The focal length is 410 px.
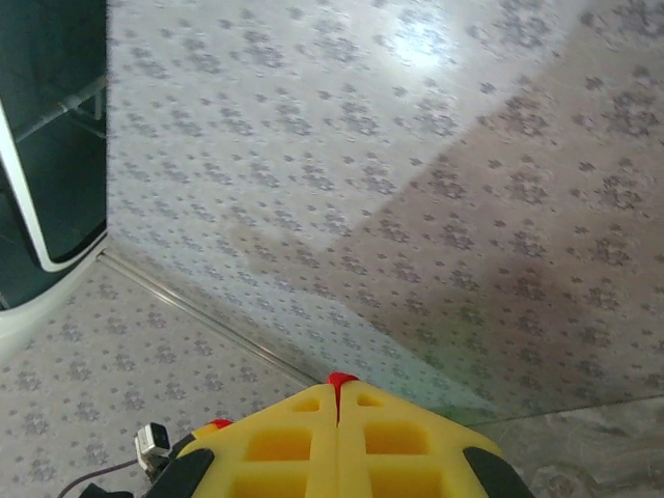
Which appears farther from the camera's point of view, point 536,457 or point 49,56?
point 49,56

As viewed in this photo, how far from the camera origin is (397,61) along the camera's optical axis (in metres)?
0.398

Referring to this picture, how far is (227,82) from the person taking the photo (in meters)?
0.491

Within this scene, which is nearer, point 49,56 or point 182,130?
point 182,130

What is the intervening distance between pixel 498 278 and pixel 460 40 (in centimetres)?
32.5

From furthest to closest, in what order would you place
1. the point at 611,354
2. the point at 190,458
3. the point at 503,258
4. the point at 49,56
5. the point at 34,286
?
the point at 34,286 → the point at 49,56 → the point at 611,354 → the point at 503,258 → the point at 190,458

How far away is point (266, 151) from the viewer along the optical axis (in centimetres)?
55.0

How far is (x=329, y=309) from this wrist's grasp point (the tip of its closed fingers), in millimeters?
706

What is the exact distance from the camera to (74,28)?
2727mm

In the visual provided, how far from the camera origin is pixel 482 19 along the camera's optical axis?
0.345 meters

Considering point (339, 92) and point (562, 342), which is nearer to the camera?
point (339, 92)

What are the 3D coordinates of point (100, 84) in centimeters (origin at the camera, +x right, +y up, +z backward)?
(-165.1, 116.8, -283.9)

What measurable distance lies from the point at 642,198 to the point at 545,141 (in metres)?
0.116

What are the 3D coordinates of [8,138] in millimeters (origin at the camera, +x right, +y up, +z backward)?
(-1609, 550, -1988)

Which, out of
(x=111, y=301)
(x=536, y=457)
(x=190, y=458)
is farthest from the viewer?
(x=111, y=301)

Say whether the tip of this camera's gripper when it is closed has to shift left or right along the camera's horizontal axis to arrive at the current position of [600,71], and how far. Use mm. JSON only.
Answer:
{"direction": "right", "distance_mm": 225}

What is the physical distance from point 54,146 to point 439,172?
3.458 meters

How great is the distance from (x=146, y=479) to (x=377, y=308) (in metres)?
0.573

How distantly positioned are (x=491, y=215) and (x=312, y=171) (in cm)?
23.5

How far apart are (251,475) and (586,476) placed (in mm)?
789

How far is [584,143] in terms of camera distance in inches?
15.27

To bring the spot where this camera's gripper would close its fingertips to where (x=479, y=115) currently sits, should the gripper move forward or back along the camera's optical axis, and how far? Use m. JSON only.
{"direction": "forward", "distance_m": 0.314}

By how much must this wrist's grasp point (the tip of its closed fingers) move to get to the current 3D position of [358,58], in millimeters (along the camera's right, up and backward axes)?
(24, 230, -317)

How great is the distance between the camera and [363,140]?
1.575ft

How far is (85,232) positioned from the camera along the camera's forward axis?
3438 mm

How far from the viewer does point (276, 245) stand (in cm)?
70.1

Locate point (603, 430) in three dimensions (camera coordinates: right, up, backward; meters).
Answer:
(0.444, -0.297, -0.660)
